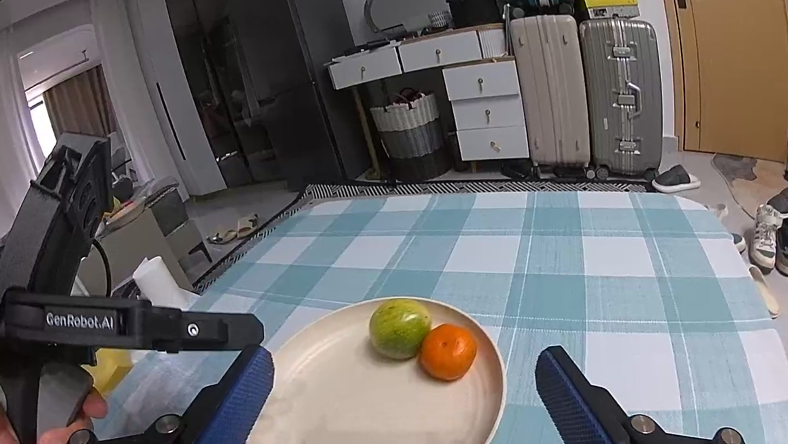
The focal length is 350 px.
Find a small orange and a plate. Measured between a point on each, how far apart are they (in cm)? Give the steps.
Small orange: at (447, 350), depth ≈ 24.3 cm
Plate: at (358, 433), depth ≈ 23.2 cm
Difference in the image plane ≈ 8.9 cm
Depth difference = 24.3 - 23.2 = 1.1 cm
Distance = sqrt(difference in the image plane^2 + depth difference^2) = sqrt(8.9^2 + 1.1^2) = 9.0 cm
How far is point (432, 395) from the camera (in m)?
0.246
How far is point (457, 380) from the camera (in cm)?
25.2
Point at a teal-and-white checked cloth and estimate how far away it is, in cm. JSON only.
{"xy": [642, 285], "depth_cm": 28.1}
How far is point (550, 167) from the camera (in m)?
1.530
